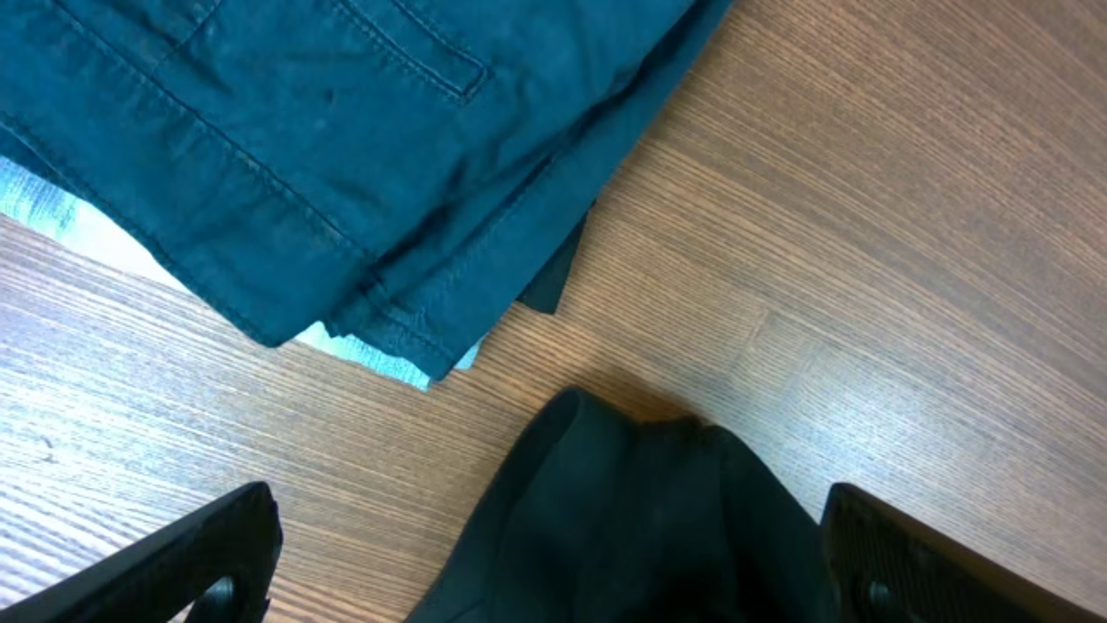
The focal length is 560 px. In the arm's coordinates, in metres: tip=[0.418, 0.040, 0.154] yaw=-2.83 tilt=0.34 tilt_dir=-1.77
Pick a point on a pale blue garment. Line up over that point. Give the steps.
Pale blue garment: pixel (59, 215)
Where the gripper would land: (491, 328)
Error right in the picture ≈ -0.157 m
Error up in the picture ≈ 0.050 m
Picture right, in the arm's axes = (cos(yaw), sin(yaw)) = (cos(-2.83), sin(-2.83)) = (-0.952, -0.307)
Picture up, in the arm's axes = (-sin(yaw), cos(yaw)) = (0.307, -0.952)
Move = error right · picture right + error up · picture up = -0.157 · (-0.952, -0.307) + 0.050 · (0.307, -0.952) = (0.165, 0.001) m
New position = tip + move = (0.418, 0.040) + (0.165, 0.001) = (0.583, 0.041) m
Distance to move = √(0.165² + 0.001²) = 0.165 m
Lined up to begin with (within 0.02 m)? 0.165 ≥ 0.02, so no
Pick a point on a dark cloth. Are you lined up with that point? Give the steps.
Dark cloth: pixel (351, 154)
Where the gripper would land: (491, 328)
Error right in the picture ≈ -0.043 m
Error up in the picture ≈ 0.068 m
Picture right, in the arm's axes = (cos(yaw), sin(yaw)) = (cos(-2.83), sin(-2.83)) = (-0.952, -0.307)
Picture up, in the arm's axes = (-sin(yaw), cos(yaw)) = (0.307, -0.952)
Move = error right · picture right + error up · picture up = -0.043 · (-0.952, -0.307) + 0.068 · (0.307, -0.952) = (0.062, -0.052) m
New position = tip + move = (0.418, 0.040) + (0.062, -0.052) = (0.480, -0.012) m
Distance to move = √(0.062² + (-0.052)²) = 0.081 m
Lined up (within 0.02 m)? 0.081 ≥ 0.02, so no
